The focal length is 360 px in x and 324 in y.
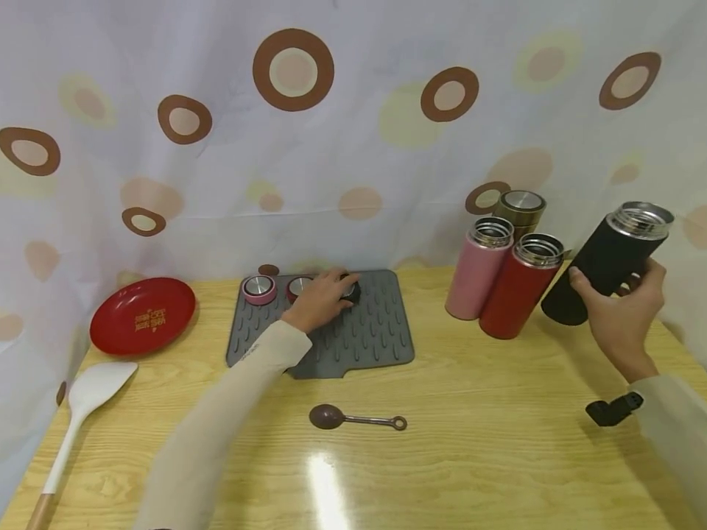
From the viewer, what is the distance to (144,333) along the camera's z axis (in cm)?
64.6

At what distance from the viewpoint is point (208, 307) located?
0.689 m

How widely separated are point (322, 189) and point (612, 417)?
50.3 cm

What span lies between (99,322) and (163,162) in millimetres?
360

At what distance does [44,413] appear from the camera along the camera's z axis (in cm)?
51.3

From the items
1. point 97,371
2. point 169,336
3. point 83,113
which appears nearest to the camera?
point 83,113

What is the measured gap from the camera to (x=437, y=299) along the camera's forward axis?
2.323ft

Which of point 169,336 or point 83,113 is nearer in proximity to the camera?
point 83,113

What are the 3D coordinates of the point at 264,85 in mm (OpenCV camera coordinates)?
(-113, -254, 457)

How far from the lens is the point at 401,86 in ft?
1.588

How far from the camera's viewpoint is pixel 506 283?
0.559 m

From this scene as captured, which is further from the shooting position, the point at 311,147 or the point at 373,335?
the point at 373,335

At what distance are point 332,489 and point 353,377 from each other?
0.563 ft

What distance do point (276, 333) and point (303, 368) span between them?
135 mm

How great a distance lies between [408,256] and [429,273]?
0.231 ft

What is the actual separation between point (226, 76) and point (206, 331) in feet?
1.515

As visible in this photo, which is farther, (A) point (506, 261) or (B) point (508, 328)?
(B) point (508, 328)

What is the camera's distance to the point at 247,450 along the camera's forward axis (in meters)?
0.495

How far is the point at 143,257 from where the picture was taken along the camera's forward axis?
678 mm

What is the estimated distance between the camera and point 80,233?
0.557m

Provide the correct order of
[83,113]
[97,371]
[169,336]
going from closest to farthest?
[83,113] < [97,371] < [169,336]

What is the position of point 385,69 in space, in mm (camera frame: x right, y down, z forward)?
(39, -271, 467)

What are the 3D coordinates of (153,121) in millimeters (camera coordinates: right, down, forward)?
(-270, -216, 464)
